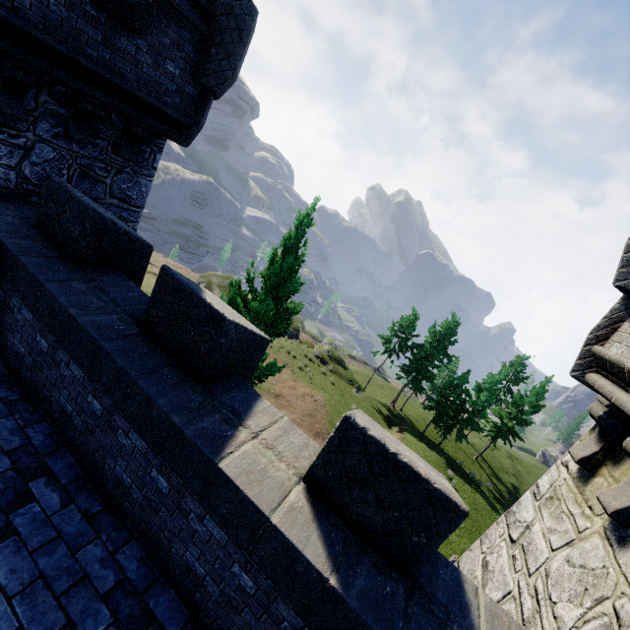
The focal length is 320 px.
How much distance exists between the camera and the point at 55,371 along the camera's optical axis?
4242 millimetres

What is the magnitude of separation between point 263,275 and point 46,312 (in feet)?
25.1

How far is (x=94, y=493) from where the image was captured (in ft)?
12.8

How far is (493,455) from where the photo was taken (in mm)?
42219

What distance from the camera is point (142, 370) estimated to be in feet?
12.1

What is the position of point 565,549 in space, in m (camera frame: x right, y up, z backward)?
(2.73, -2.55, -3.43)

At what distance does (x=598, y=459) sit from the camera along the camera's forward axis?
12.4ft

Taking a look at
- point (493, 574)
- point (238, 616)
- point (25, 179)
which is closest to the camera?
point (238, 616)

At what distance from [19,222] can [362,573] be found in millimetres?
7007

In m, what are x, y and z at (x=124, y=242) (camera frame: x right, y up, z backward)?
(-3.23, 1.23, -5.34)

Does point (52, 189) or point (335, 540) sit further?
point (52, 189)

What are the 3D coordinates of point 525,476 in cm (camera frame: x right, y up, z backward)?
(2777, -2140, -4162)

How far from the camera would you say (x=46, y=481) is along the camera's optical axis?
12.4 ft

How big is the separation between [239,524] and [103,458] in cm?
212

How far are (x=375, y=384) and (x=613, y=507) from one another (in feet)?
148

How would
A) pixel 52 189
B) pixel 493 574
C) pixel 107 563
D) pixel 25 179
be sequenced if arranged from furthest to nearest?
pixel 25 179 → pixel 52 189 → pixel 493 574 → pixel 107 563

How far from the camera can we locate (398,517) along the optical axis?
299cm

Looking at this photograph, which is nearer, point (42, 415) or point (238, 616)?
point (238, 616)

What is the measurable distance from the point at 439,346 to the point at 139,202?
34.3m

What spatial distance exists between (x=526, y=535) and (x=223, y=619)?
3.82m

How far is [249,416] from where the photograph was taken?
12.8 feet

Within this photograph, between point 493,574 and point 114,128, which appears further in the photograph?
point 114,128

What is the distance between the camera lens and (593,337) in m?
4.54
